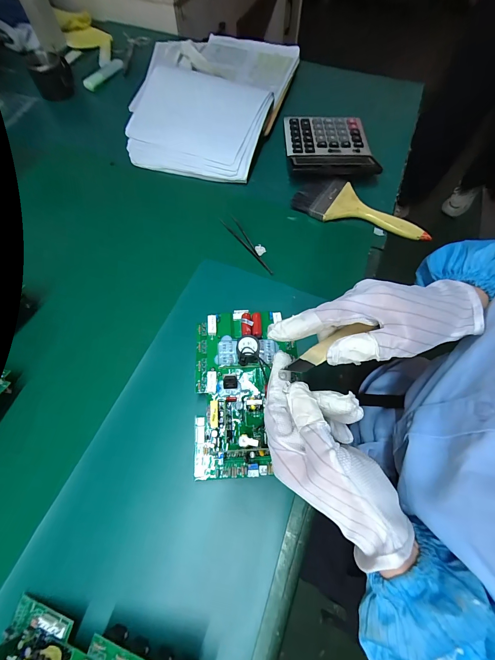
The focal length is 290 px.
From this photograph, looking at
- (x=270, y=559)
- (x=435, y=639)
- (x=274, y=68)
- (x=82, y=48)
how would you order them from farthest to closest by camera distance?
(x=82, y=48)
(x=274, y=68)
(x=270, y=559)
(x=435, y=639)

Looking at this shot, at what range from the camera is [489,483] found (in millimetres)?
176

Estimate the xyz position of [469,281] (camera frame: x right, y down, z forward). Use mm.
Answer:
(206, -45, 273)

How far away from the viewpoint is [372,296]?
234 mm

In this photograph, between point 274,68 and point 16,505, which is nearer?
point 16,505

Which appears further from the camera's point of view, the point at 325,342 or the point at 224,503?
the point at 224,503

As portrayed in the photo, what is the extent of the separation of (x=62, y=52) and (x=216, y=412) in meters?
0.954

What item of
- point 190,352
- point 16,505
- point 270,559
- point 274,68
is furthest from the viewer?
point 274,68

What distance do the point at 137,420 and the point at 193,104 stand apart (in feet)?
1.722

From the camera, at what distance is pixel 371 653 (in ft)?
0.683

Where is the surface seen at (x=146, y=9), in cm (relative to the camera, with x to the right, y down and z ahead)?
(-24.9, -79.4, 72.7)

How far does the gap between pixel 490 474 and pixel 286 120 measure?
2.018 feet

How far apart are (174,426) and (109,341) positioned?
43.4cm

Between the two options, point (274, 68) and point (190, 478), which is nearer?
point (190, 478)

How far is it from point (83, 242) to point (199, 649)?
67.3 cm

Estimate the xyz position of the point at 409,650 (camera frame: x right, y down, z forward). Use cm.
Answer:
(10.4, 20.5, 18.8)

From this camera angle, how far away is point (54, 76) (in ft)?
1.943

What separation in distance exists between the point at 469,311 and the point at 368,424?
0.691 feet

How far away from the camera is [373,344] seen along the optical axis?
0.779 ft

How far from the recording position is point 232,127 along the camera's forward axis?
49.7 cm

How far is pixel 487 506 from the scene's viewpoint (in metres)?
0.171

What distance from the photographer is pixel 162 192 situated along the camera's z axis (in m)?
0.555

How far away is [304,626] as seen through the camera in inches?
28.62
